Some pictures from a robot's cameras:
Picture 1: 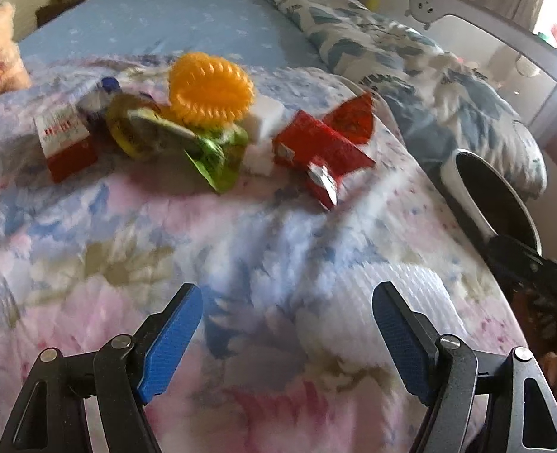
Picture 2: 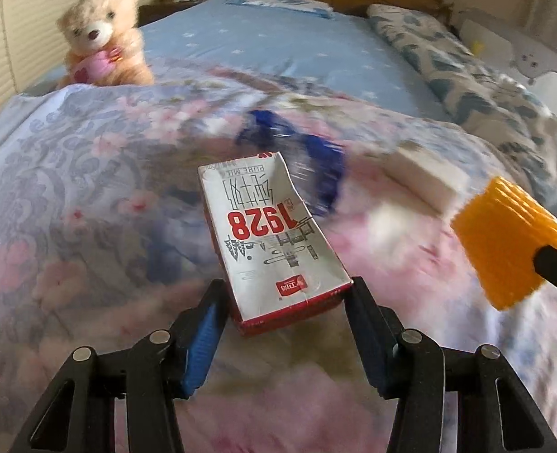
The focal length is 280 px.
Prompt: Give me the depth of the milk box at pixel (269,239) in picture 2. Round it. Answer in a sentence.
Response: The camera sees the milk box at pixel (269,239) in picture 2 at a depth of 5 inches.

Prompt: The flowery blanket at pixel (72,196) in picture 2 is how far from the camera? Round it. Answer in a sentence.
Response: The estimated depth of the flowery blanket at pixel (72,196) in picture 2 from the camera is 7 inches.

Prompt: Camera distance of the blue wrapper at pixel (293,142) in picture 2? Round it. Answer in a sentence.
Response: The distance between the lens and the blue wrapper at pixel (293,142) in picture 2 is 8 inches.

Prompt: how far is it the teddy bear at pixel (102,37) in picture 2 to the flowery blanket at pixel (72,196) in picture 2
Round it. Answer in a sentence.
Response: From the teddy bear at pixel (102,37) in picture 2 to the flowery blanket at pixel (72,196) in picture 2 it is 11 inches.

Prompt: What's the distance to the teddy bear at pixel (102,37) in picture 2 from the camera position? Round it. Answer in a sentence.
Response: From the lens, the teddy bear at pixel (102,37) in picture 2 is about 11 inches away.

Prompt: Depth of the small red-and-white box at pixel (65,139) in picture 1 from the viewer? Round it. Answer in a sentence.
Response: The distance from the camera to the small red-and-white box at pixel (65,139) in picture 1 is 7 inches.

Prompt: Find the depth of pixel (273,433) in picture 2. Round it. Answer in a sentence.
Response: The z-distance from the camera to pixel (273,433) in picture 2 is 4 inches.

